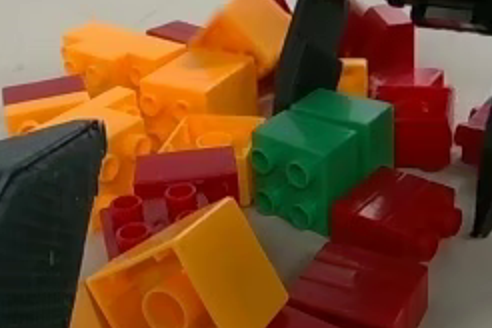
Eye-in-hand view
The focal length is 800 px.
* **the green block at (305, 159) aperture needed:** 35 millimetres.
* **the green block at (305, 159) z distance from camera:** 248 millimetres.
